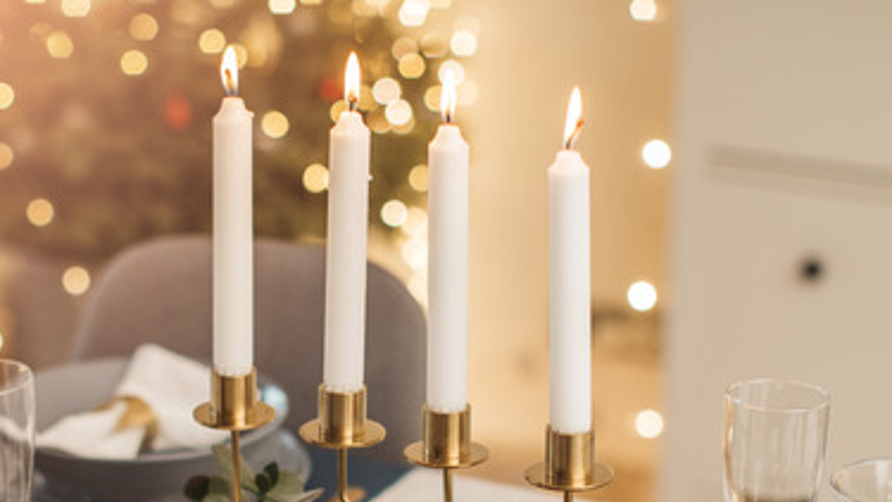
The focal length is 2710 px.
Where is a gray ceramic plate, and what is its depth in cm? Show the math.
Location: (117, 474)
Opposite edges: (36, 455), (274, 436)
Span in pixels = √((274 − 36)² + (455 − 436)²) = 239 px
Real span ≈ 17.0 cm
Distance = focal length × real span ÷ span in pixels = 2710 × 17.0 ÷ 239 = 192.8 cm
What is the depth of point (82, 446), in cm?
194.7
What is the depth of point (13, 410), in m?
1.584
